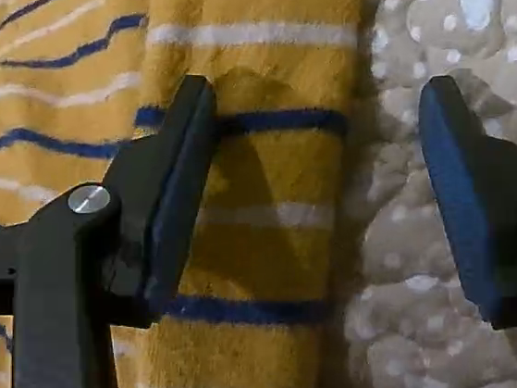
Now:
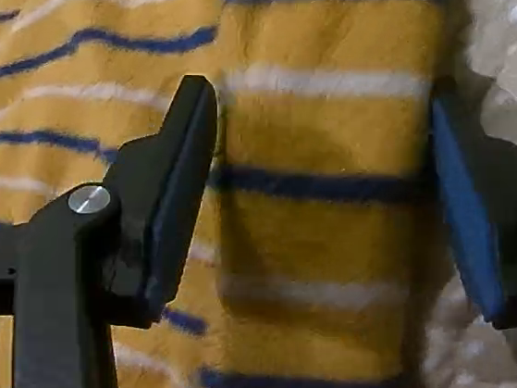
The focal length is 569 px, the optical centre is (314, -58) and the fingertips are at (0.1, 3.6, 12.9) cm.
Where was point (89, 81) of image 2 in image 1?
[23, 180]
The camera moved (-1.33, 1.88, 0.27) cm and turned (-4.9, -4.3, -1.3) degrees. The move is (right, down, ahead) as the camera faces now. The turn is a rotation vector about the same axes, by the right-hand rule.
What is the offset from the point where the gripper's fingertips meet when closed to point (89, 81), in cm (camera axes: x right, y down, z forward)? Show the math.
In image 1: (23, 180)
Lens distortion: too large to triangulate
Depth by eye ≈ 17.8 cm
Right of the camera ≈ -7.6 cm
Down from the camera ≈ 4.7 cm
From the fingertips = (right, down, depth) - fingertips = (-7.6, 4.7, 17.8) - (0.1, 3.6, 12.9) = (-7.7, 1.1, 4.9) cm
If I closed now, would that point be between the fingertips? no
